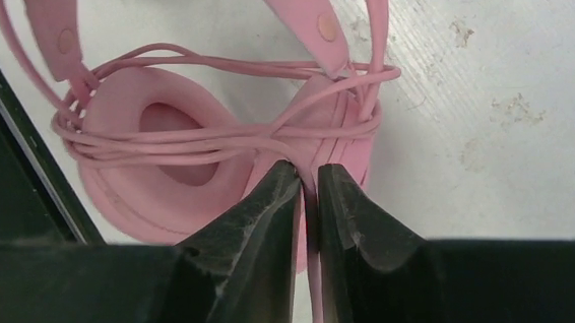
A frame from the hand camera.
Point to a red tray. Not in this picture.
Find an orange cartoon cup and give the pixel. Not visible.
Find an ear cup and give the pixel. 115,195
